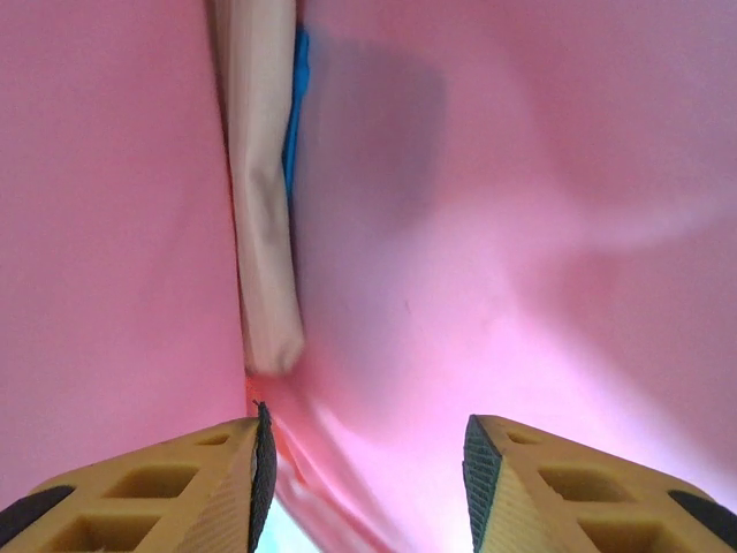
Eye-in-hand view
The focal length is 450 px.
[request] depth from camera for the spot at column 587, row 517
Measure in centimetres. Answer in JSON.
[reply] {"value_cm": 5.7}
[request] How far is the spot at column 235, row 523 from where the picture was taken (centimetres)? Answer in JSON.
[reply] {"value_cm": 7.1}
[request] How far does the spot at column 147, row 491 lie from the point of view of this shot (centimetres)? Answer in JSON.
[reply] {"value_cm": 7.2}
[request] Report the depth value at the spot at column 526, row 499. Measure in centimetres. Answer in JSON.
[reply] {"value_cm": 6.1}
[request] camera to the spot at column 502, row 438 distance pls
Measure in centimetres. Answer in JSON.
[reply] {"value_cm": 7.8}
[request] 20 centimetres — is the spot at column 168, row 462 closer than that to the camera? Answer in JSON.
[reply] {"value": true}
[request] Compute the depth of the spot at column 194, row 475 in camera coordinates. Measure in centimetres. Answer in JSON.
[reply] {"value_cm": 7.0}
